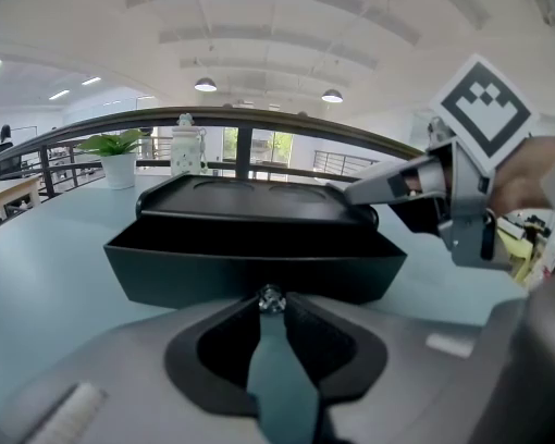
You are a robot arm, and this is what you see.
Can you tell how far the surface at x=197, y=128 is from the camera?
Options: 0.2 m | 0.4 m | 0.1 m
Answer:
0.4 m
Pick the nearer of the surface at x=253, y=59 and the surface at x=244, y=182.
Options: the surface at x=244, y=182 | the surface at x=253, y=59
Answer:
the surface at x=244, y=182
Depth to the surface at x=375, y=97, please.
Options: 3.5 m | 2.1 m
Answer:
3.5 m
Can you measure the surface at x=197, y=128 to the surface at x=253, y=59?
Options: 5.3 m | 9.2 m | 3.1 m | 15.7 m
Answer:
5.3 m
